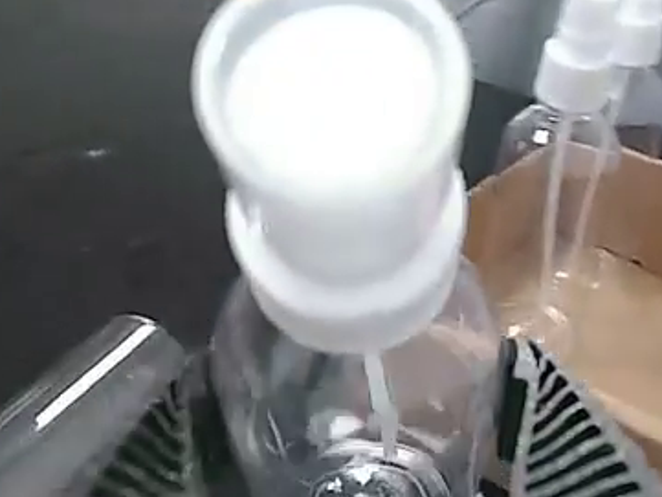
What depth does the camera see the point at (362, 281) at? [cm] Answer in a sentence.

I'd say 9.0 centimetres.

Kindly provide the distance between the point at (356, 11) and the point at (518, 206). [cm] Tell me briefly.

22.4 centimetres or so.

what is distance of the point at (499, 79) to the camera
[cm] Answer in a sentence.

That's 67.9 centimetres.

Report the depth value at the point at (518, 206). [cm] Answer in a sentence.

The point at (518, 206) sits about 29.2 centimetres away.

